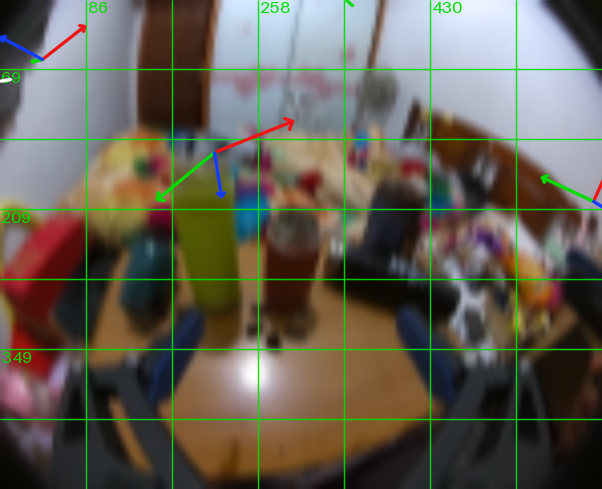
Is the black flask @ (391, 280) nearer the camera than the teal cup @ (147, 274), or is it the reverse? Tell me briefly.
The teal cup, I think.
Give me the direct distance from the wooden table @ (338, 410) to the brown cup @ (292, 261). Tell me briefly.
roughly 0.168 meters
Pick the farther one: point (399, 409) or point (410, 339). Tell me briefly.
point (399, 409)
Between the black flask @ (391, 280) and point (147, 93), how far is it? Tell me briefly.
Straight line: 2.905 meters.
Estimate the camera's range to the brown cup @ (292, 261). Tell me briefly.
Roughly 0.233 meters.
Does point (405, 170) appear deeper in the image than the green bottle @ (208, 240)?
Yes.
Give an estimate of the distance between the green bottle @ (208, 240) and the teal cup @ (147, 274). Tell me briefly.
Just about 0.104 meters.
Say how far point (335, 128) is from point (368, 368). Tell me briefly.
approx 2.296 meters
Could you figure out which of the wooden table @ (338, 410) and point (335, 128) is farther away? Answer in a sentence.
Point (335, 128) lies farther out.
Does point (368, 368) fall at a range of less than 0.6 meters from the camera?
Yes.
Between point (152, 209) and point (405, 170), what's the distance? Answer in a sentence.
I'd say 0.832 meters.
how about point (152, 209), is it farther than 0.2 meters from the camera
Yes.
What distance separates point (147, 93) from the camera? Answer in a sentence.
Point (147, 93) sits about 1.741 meters away.
